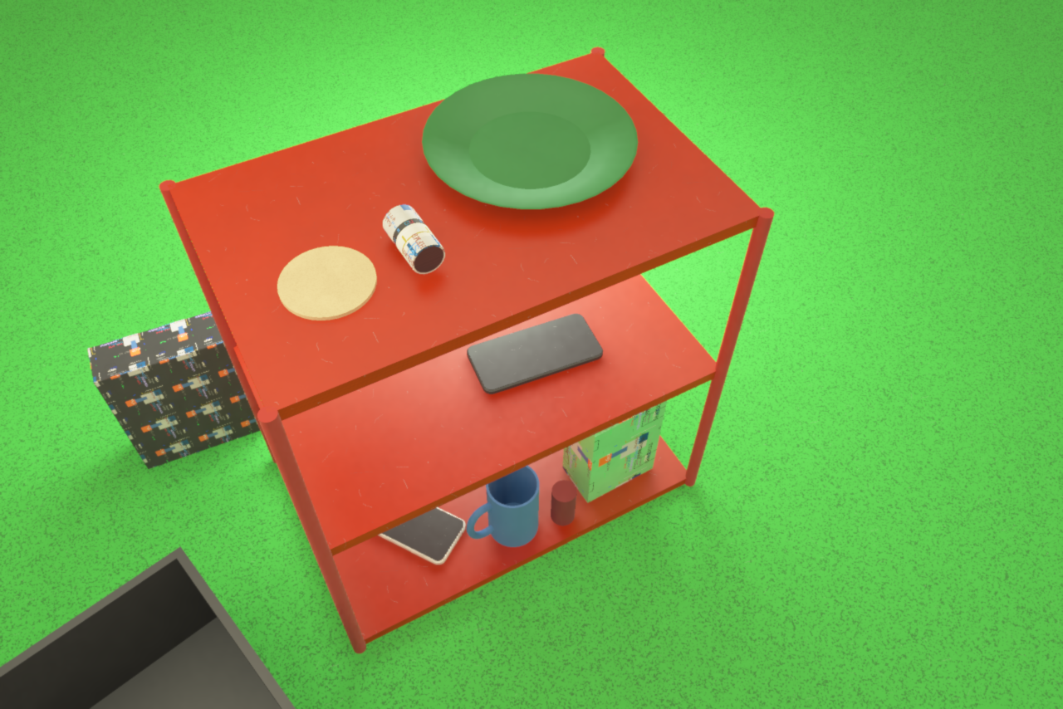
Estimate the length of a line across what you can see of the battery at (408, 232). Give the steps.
True size ≈ 6.9 cm
Edges: (391, 209), (435, 268)
Apparent size = √((435 - 391)² + (268 - 209)²) = 74 px
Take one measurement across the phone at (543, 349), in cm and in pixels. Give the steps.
True size ≈ 15.1 cm
Edges: (475, 372), (593, 333)
Apparent size = √((593 - 475)² + (372 - 333)²) = 124 px
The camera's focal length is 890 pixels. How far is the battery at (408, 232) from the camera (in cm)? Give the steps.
Depth = focal length × true size / apparent size = 890 × 6.9 / 74 = 83.0 cm
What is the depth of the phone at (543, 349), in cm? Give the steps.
Depth = focal length × true size / apparent size = 890 × 15.1 / 124 = 108.4 cm
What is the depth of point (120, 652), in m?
1.021
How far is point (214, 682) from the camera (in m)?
1.067
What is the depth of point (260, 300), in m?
0.778
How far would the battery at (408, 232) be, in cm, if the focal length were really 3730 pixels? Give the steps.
Depth = focal length × true size / apparent size = 3730 × 6.9 / 74 = 347.8 cm
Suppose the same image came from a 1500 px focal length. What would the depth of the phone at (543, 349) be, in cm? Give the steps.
Depth = focal length × true size / apparent size = 1500 × 15.1 / 124 = 182.7 cm
